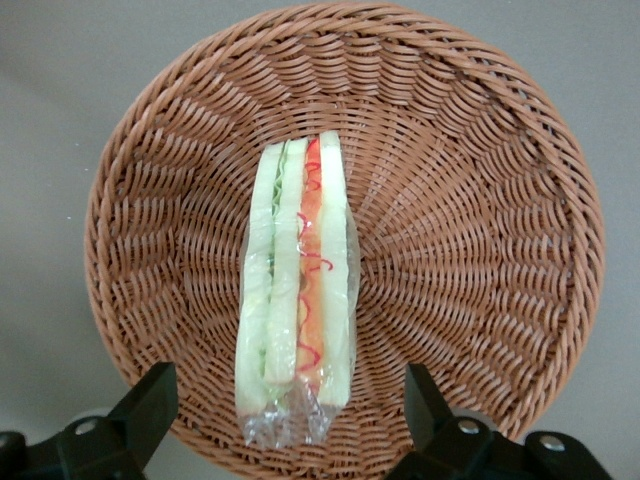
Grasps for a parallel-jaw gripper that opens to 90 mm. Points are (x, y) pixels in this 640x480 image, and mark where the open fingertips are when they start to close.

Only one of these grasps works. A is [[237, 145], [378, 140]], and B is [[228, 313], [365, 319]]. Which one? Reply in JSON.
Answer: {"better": "B", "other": "slips"}

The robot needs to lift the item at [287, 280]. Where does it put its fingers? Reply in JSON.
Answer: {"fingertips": [[218, 280], [373, 264]]}

